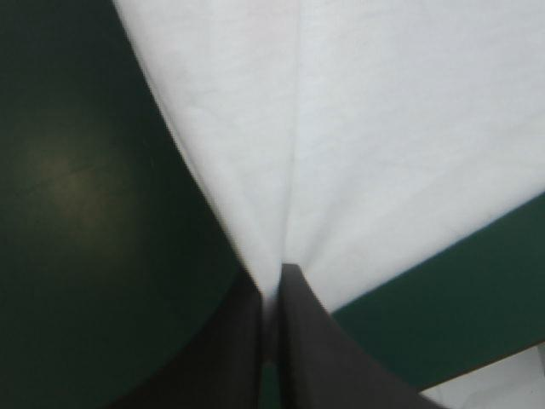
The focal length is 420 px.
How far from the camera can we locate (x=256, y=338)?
87 mm

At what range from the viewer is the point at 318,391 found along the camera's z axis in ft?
0.203

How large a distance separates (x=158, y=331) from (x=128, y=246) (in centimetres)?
4.1

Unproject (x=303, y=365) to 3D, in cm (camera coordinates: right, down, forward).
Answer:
(0.6, 3.0, 7.0)

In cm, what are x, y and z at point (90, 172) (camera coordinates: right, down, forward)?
(-7.0, -0.4, 16.6)

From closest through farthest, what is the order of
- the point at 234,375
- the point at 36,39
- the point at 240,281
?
the point at 234,375 → the point at 240,281 → the point at 36,39

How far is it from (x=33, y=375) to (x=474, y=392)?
0.209m

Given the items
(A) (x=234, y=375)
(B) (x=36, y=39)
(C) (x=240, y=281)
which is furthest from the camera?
(B) (x=36, y=39)

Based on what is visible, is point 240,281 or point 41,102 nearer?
point 240,281

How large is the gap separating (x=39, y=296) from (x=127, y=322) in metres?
0.037

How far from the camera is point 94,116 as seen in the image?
161 millimetres

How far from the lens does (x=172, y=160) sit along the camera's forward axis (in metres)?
0.167

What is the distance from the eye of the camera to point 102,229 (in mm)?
172

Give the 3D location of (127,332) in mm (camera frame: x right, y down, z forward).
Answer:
(-62, 65, 185)

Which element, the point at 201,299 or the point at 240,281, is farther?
the point at 201,299

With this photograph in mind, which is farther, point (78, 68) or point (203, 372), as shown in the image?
point (78, 68)

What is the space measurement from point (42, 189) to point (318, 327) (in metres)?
0.131

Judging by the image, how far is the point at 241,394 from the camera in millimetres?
61

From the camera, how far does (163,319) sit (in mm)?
185

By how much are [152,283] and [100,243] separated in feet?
0.090

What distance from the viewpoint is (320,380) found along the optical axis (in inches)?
2.58

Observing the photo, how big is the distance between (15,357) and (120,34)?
0.144 metres

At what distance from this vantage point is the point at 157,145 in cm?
16.5
